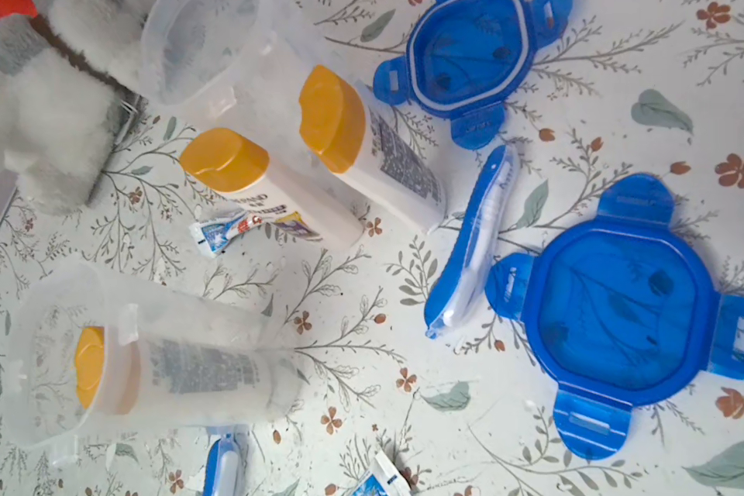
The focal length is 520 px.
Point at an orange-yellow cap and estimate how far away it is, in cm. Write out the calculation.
Position in the image: (335, 120)
Edge pixels: (302, 89), (360, 147)
Apparent size = √((360 − 302)² + (147 − 89)²) = 82 px
Physical size ≈ 3.5 cm
Depth = focal length × physical size ÷ apparent size = 520 × 3.5 ÷ 82 = 22.2 cm
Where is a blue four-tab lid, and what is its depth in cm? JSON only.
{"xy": [618, 304], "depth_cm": 25.5}
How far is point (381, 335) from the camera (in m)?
0.317
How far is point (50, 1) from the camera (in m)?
0.423
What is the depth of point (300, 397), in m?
0.334
